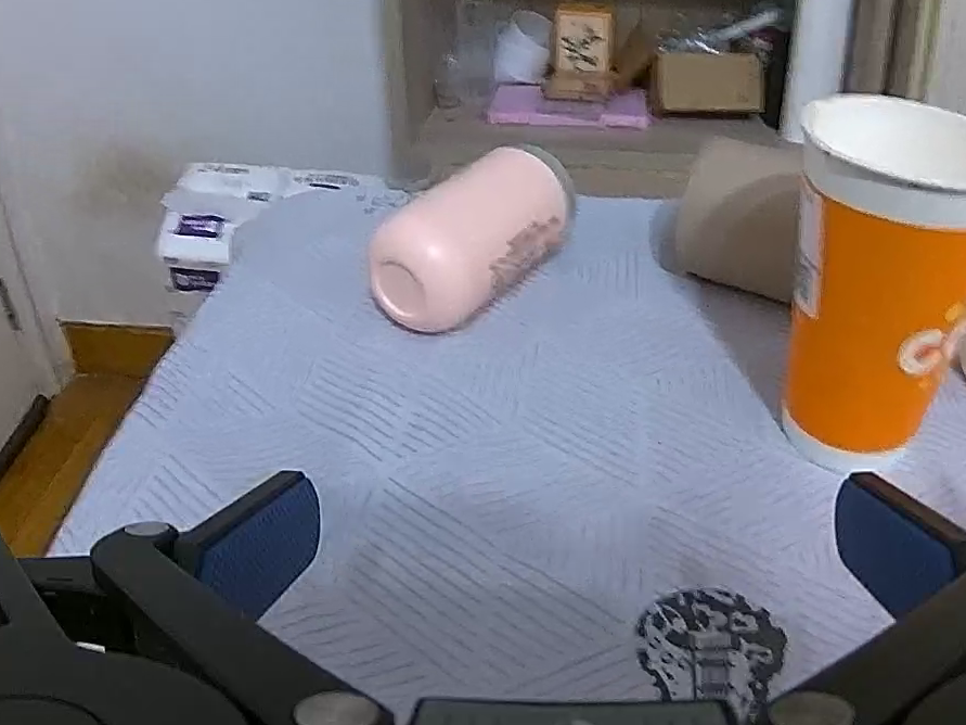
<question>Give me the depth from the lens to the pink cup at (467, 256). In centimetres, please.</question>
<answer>37.1</answer>
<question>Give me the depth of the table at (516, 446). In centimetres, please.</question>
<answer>32.5</answer>
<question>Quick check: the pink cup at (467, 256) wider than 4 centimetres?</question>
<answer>yes</answer>
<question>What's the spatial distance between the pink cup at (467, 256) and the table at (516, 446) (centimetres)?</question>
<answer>9.5</answer>
